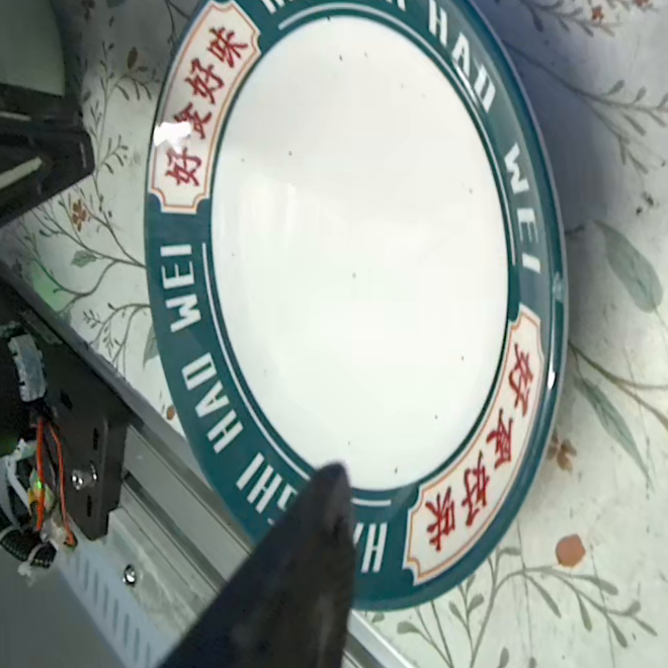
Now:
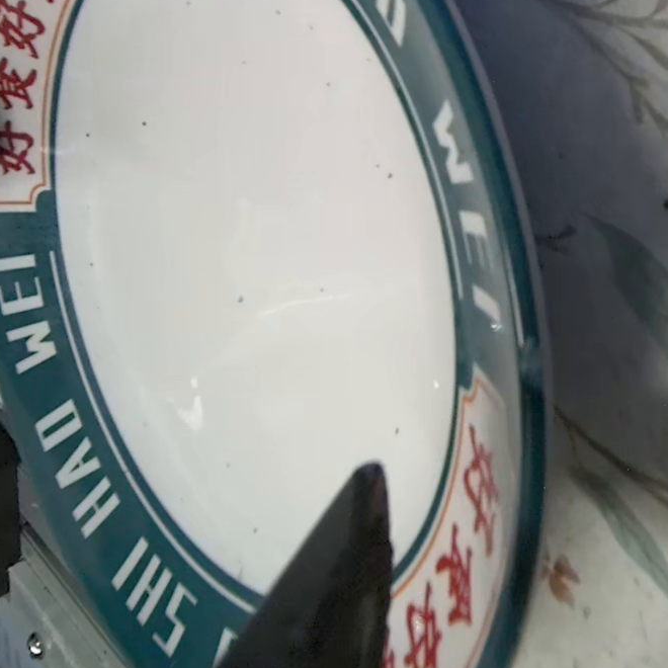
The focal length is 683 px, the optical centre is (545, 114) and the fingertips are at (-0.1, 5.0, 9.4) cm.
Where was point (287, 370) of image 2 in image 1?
[385, 323]
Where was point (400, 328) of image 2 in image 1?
[470, 287]
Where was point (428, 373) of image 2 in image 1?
[486, 316]
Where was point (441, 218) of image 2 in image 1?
[504, 215]
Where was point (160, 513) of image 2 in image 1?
[273, 435]
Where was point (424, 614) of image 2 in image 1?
[477, 471]
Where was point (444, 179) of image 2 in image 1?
[508, 191]
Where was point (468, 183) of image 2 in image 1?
[525, 191]
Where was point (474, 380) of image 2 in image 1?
[520, 314]
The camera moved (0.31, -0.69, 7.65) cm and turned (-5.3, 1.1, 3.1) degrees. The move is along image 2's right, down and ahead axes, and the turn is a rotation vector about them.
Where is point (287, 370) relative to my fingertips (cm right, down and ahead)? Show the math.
In image 1: (385, 323)
Lens distortion: small
With the camera's turn undone = (385, 323) rotated by (5.3, -1.1, -3.1) degrees = (385, 265)
Disparity in y = 265 - 370 = -105 px
Pixels from centre = 265 - 114 = 151 px
Depth = (focal length * move down - pixels from centre * move ahead) / disparity = (683 * (-0.69) - 151 * 7.65) / (-105) = (-471.27 - 1155.15) / (-105) = -1626.42 / (-105) = 15.5 cm
Right of the camera: about -5.8 cm
Down from the camera: about 5.5 cm
From the fingertips = (right, down, depth) - fingertips = (-5.8, 5.5, 15.5) - (-0.1, 5.0, 9.4) = (-5.7, 0.5, 6.1) cm
Would closing now pinch that exact spot? no
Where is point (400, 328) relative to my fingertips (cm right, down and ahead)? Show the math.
In image 1: (470, 287)
Lens distortion: small
With the camera's turn undone = (470, 287) rotated by (5.3, -1.1, -3.1) degrees = (466, 226)
Disparity in y = 226 - 328 = -102 px
Pixels from centre = 226 - 114 = 112 px
Depth = (focal length * move down - pixels from centre * move ahead) / disparity = (683 * (-0.69) - 112 * 7.65) / (-102) = (-471.27 - 856.8) / (-102) = -1328.07 / (-102) = 13.0 cm
Right of the camera: about -2.8 cm
Down from the camera: about 3.8 cm
From the fingertips = (right, down, depth) - fingertips = (-2.8, 3.8, 13.0) - (-0.1, 5.0, 9.4) = (-2.7, -1.2, 3.6) cm
Would closing now pinch that exact spot? no
